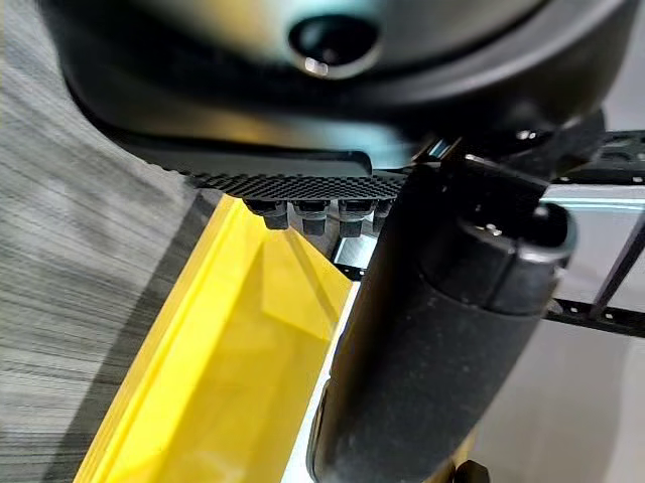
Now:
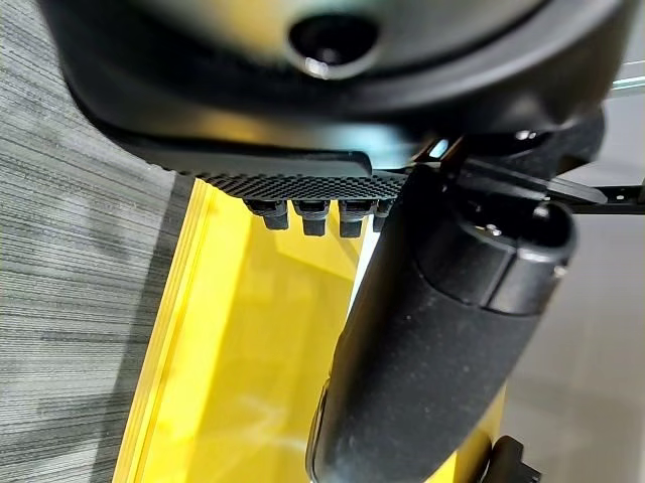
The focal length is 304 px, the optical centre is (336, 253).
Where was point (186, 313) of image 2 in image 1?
[164, 364]
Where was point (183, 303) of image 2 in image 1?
[163, 353]
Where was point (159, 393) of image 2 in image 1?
[119, 445]
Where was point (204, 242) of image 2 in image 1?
[195, 295]
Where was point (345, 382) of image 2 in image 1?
on the gripper
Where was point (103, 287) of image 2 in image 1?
[81, 322]
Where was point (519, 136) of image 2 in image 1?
on the gripper
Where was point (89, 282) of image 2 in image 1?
[69, 316]
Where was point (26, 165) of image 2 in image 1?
[37, 199]
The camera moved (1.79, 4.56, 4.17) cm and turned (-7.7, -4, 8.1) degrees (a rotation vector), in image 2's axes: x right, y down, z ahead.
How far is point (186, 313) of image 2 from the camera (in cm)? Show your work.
Match in image 1: (164, 364)
Lens distortion: small
Corrected for the turn = (164, 364) rotated by (7.7, 4, -8.1) degrees = (210, 336)
Disparity in x = 210 − 186 = 24 px
Pixels from centre = 210 − 336 = -126 px
Depth = (focal length × move right − pixels from centre × move ahead) / disparity = (304 × 1.79 − (-126) × 4.17) / 24 = (544.16 − (-525.42)) / 24 = 1069.58 / 24 = 44.6 cm
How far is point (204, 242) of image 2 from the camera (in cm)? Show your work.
Match in image 1: (195, 295)
Lens distortion: small
Corrected for the turn = (195, 295) rotated by (7.7, 4, -8.1) degrees = (226, 271)
Disparity in y = 271 − 242 = 29 px
Pixels from centre = 271 − 253 = 18 px
Depth = (focal length × move down − pixels from centre × move ahead) / disparity = (304 × 4.56 − 18 × 4.17) / 29 = (1386.24 − 75.06) / 29 = 1311.18 / 29 = 45.2 cm
